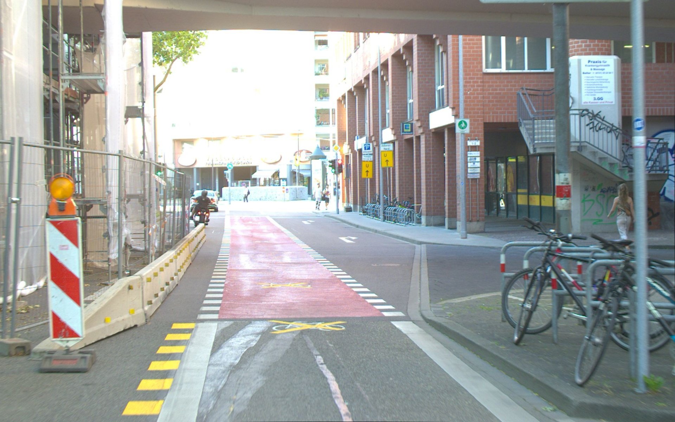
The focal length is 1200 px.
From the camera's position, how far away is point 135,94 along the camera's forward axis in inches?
882

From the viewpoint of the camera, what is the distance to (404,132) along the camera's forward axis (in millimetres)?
54515

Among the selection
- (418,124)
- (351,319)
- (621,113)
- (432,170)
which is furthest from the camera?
(418,124)

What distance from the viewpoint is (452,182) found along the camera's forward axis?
46959mm

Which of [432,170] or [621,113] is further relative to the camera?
[432,170]

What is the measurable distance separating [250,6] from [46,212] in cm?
732

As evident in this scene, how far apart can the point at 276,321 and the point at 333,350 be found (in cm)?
267

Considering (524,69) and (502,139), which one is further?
(502,139)

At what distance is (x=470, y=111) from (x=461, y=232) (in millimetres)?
4776

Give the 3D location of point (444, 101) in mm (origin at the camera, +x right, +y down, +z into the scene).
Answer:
(4275, -4063, 46985)

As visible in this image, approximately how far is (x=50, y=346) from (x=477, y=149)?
28522mm

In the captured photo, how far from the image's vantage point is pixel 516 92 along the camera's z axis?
130 ft

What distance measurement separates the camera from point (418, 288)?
64.8 feet

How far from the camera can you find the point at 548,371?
32.2 feet

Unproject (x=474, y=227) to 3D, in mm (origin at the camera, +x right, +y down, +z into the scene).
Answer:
(4184, 610, 36103)

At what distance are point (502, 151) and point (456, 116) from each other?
5.40 metres

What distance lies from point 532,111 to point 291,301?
2394 centimetres

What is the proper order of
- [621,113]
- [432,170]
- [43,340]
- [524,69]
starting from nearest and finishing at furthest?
[43,340] → [621,113] → [524,69] → [432,170]

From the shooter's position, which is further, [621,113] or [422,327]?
[621,113]

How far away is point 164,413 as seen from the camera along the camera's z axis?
8.45 m

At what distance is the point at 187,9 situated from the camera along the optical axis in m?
23.4

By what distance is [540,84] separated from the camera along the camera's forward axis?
130ft

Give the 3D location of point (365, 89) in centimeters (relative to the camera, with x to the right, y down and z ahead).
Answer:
(182, -692, 7135)
